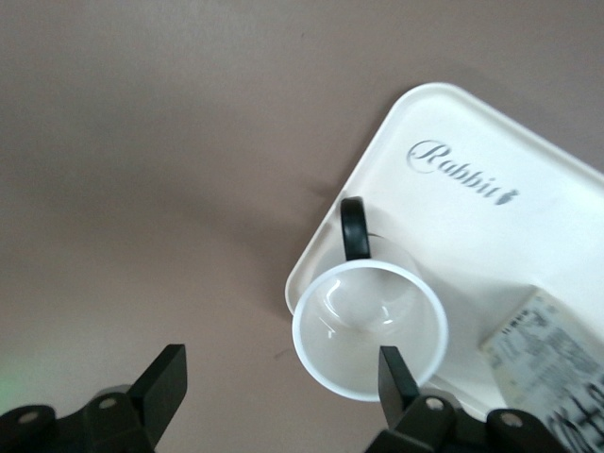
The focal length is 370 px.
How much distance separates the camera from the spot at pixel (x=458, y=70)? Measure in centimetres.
Close to 26.5 cm.
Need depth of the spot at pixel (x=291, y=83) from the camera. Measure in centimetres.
28.2 cm or so.
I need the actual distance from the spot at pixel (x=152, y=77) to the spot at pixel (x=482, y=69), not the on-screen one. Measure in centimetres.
The distance is about 25.5 cm.
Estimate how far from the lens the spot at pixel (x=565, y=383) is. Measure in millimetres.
The depth is 211 mm.
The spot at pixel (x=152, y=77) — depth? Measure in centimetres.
That's 29.6 cm.
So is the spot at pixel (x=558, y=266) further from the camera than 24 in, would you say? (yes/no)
No.
